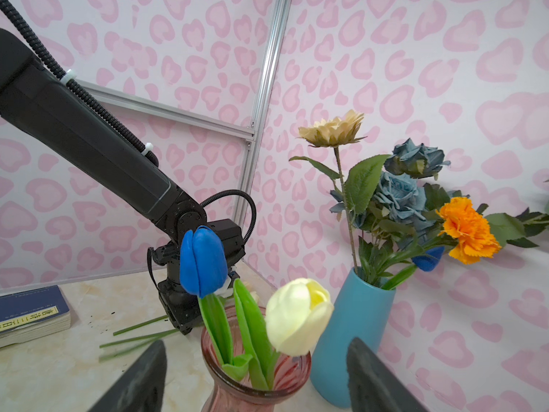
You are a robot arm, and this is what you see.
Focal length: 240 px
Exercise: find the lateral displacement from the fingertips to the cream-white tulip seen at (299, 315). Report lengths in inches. 0.8 inches right
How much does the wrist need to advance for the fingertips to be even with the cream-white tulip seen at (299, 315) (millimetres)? approximately 17 millimetres
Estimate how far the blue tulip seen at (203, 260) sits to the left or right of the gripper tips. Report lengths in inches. 1.2 inches left
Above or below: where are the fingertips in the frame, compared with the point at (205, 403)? above
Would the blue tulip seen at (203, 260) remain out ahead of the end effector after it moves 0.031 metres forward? yes
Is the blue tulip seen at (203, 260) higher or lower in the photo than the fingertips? higher
